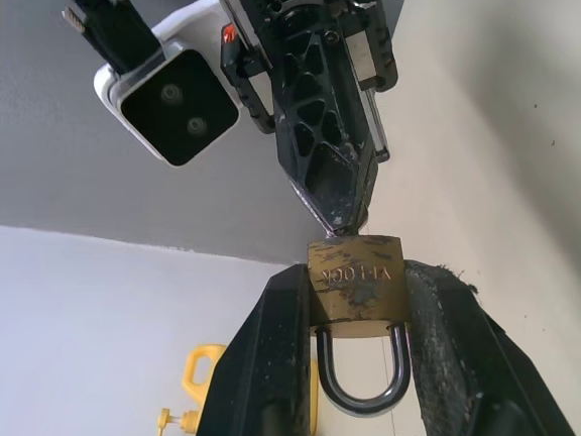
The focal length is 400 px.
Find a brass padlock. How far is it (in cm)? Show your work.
Pixel: (357, 271)
Endpoints: (357, 236), (361, 415)
Span in the image = √((361 - 357)² + (415 - 236)²) = 179 px
Actual span ≈ 4.2 cm
Depth = focal length · actual span / span in the image = 400 · 4.2 / 179 = 9.4 cm
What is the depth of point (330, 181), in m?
0.109
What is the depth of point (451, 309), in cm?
7.1
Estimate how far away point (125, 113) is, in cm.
15.7
